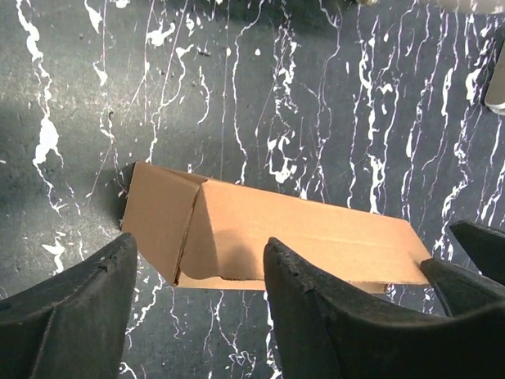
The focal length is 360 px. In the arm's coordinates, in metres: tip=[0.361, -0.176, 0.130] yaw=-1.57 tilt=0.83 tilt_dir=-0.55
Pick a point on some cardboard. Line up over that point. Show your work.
Cardboard: at (201, 221)
Where the gripper would land: (152, 216)
Error right in the image ≈ 0.009 m
Error up in the image ≈ 0.005 m
Image right, in the arm's axes = (cos(yaw), sin(yaw)) = (cos(-1.57), sin(-1.57)) = (0.001, -1.000)
Image up, in the arm's axes = (-sin(yaw), cos(yaw)) = (1.000, 0.001)
Move = error right · image right + error up · image up = 0.009 · (0.001, -1.000) + 0.005 · (1.000, 0.001) = (0.005, -0.009) m
Goal = tip + move = (0.361, -0.176) + (0.005, -0.009) = (0.366, -0.185) m
Distance to move = √(0.005² + (-0.009)²) = 0.010 m
Already lined up (within 0.02 m)? 0.010 < 0.02, so yes
